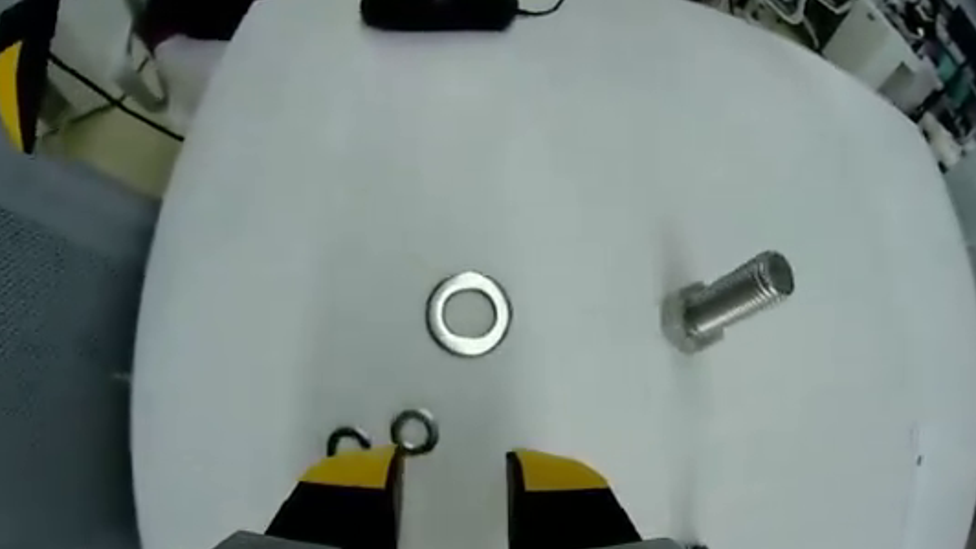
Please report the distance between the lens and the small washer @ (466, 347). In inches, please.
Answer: 6.1 inches
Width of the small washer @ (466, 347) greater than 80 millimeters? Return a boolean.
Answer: false
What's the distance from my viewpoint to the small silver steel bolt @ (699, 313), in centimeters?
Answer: 13.3 centimeters
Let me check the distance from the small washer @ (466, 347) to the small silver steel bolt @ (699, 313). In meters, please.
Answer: 0.098 meters
